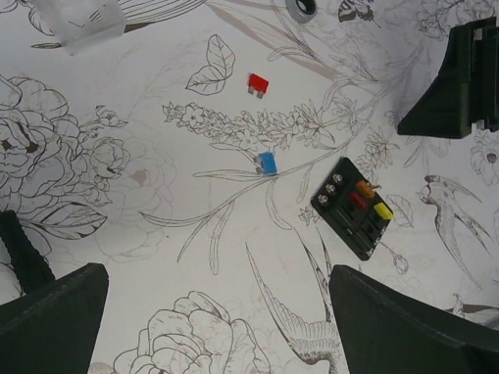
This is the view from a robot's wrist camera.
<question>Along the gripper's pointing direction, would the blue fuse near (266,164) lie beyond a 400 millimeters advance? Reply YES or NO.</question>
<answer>NO</answer>
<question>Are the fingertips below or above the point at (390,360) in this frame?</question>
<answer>above</answer>
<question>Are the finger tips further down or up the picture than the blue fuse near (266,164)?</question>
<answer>down</answer>
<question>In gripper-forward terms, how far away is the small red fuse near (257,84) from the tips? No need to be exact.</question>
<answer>246 millimeters</answer>
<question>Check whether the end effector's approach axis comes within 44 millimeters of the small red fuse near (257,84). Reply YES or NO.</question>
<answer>NO</answer>
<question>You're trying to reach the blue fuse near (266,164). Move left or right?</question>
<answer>right</answer>
